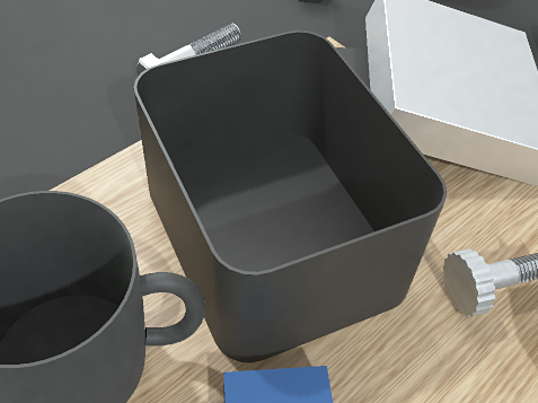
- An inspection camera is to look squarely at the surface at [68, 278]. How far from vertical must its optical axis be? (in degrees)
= 85
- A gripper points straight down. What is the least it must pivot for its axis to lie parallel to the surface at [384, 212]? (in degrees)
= 0
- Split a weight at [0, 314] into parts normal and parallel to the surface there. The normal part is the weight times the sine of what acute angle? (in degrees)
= 5
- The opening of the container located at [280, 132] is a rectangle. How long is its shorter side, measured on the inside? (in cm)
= 12.4
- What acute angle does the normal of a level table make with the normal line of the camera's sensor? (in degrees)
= 40
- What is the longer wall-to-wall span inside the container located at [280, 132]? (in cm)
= 15.7
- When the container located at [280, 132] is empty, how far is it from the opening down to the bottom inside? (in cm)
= 8.9
